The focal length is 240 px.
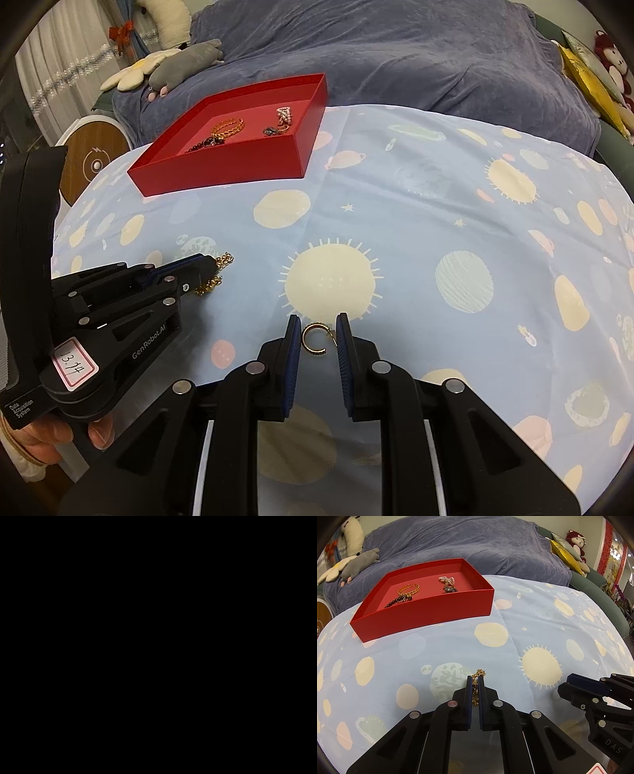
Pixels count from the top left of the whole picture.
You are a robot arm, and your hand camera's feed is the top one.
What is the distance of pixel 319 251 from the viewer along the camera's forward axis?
178 mm

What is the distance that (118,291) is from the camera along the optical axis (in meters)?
0.120

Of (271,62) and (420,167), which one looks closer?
(420,167)

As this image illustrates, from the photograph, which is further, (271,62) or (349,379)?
(271,62)

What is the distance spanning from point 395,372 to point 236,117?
1.476 feet

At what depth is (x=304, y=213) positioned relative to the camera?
20.2cm

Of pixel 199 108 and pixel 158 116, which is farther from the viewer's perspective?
pixel 158 116

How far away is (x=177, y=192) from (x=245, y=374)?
0.875 ft

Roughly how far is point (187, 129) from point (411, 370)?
458 millimetres

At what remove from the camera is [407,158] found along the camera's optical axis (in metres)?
0.221

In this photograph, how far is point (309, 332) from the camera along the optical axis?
0.144m

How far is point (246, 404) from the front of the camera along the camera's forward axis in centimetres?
6.1

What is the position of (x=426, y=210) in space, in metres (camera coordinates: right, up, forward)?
(0.089, 0.038, 0.182)

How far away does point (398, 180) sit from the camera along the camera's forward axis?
20.7 cm

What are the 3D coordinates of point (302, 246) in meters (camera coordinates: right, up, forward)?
(-0.012, 0.009, 0.183)

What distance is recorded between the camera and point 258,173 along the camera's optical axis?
23.0 cm

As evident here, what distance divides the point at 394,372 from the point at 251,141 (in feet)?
0.685

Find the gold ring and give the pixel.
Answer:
(313, 340)
